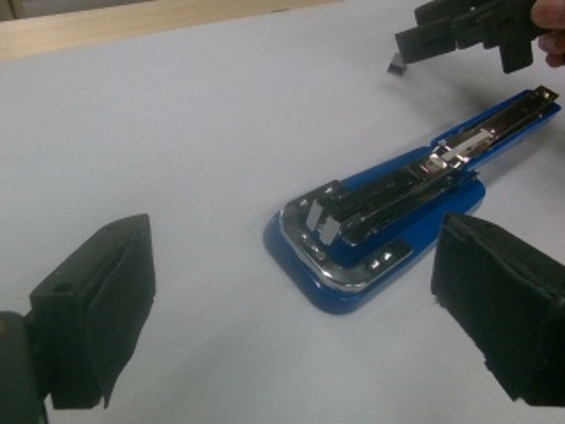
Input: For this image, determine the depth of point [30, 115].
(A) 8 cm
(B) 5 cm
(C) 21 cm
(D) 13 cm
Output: C
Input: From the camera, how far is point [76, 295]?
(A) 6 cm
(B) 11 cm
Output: A
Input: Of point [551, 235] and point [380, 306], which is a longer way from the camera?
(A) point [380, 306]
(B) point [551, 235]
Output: B
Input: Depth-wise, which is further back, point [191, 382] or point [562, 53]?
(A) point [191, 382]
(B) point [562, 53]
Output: B
